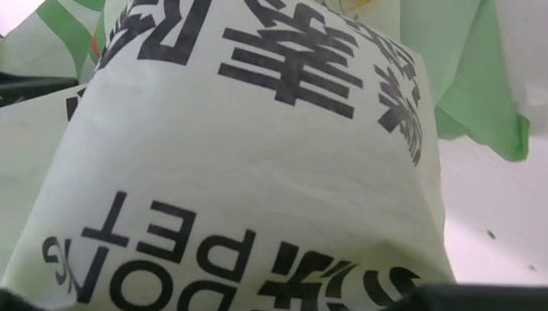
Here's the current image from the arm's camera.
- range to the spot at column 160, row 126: 0.067 m
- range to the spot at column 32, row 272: 0.061 m
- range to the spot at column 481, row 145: 0.213 m
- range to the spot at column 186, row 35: 0.074 m
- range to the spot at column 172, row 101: 0.069 m
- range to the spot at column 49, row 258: 0.061 m
